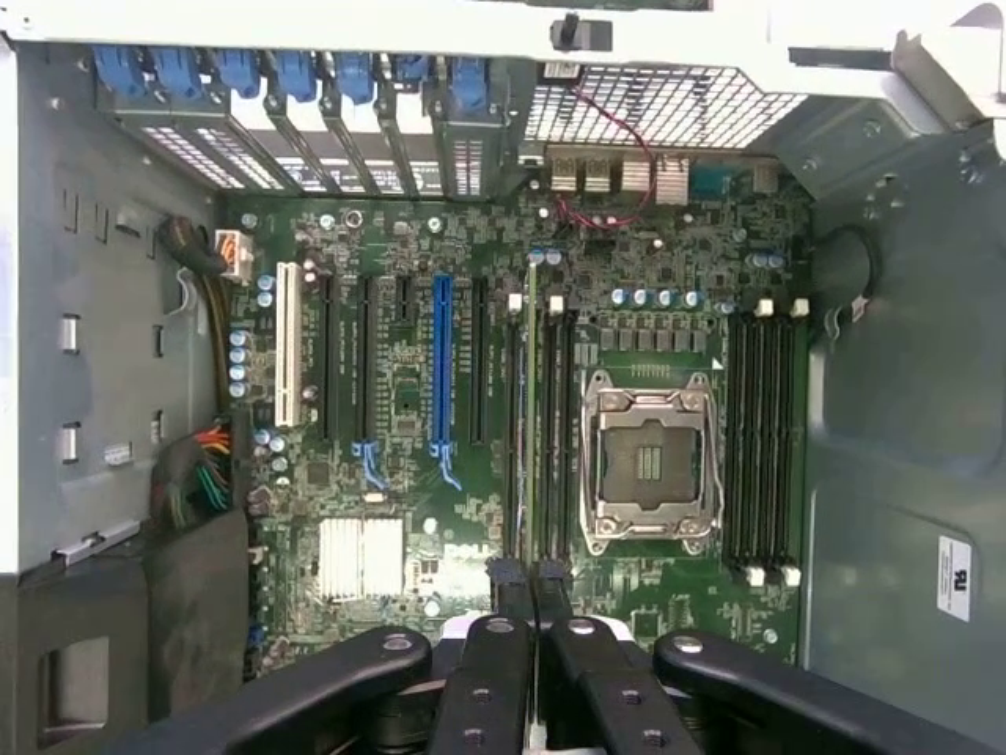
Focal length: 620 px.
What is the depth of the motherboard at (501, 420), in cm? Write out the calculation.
Actual size ~ 30.6 cm
Edges: (253, 426), (802, 413)
Apparent size = sqrt((802 - 253)**2 + (426 - 413)**2) = 549 px
Distance from the camera = focal length * actual size / apparent size = 620 * 30.6 / 549 = 34.6 cm
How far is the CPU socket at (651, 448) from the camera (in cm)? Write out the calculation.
Actual size ~ 8.3 cm
Edges: (651, 389), (651, 538)
Apparent size = 538 - 389 = 149 px
Distance from the camera = focal length * actual size / apparent size = 620 * 8.3 / 149 = 34.5 cm
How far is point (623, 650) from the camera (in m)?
0.100
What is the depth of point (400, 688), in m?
0.093
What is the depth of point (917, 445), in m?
0.262
